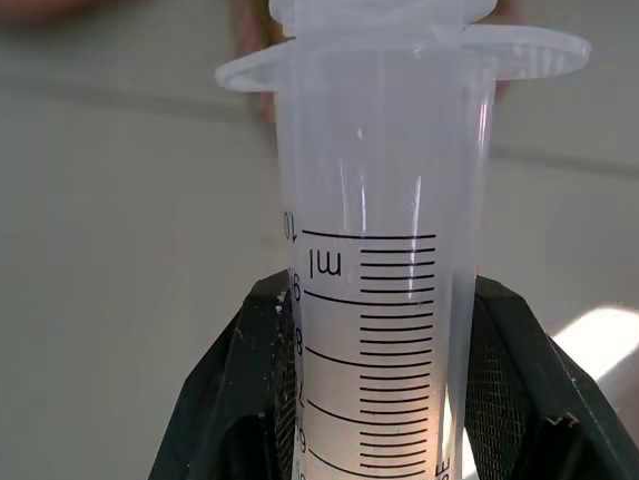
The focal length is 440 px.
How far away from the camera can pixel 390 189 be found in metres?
0.071

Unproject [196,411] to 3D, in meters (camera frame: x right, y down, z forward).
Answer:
(-0.018, 0.025, 0.064)

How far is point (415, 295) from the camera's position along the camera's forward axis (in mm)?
73

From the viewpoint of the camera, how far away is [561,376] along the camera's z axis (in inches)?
2.39

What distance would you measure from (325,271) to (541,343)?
0.036 metres

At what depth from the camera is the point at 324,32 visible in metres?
0.073

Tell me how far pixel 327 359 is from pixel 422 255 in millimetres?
26

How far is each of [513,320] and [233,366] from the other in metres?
0.046

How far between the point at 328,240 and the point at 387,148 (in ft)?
0.059

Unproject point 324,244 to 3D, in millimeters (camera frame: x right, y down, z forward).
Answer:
(1, 1, 76)

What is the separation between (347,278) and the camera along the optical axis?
7.4 centimetres

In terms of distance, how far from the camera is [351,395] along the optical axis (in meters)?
0.080

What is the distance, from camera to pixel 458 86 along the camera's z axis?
0.228 feet

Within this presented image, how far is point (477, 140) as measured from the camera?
0.080 m

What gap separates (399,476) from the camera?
8.2cm

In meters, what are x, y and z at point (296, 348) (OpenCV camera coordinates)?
(-0.004, 0.021, 0.085)
